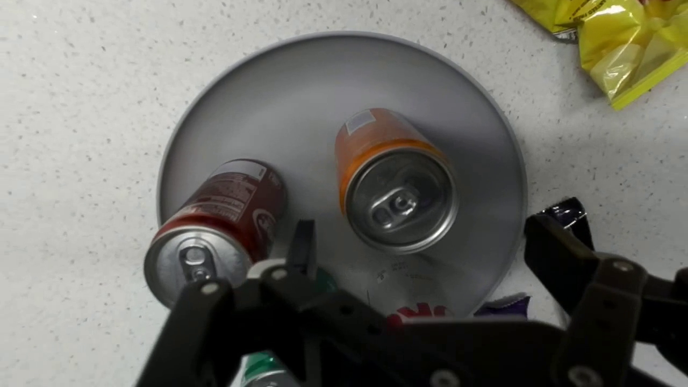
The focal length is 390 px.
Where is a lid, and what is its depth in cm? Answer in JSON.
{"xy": [402, 196], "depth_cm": 18.0}
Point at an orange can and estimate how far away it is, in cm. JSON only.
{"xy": [395, 175], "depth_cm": 17.6}
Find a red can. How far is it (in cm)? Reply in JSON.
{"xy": [216, 237], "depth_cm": 18.3}
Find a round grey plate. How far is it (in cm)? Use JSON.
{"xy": [269, 114], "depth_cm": 26.3}
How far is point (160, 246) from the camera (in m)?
0.183
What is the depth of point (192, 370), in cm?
8.1
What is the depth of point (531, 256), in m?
0.157
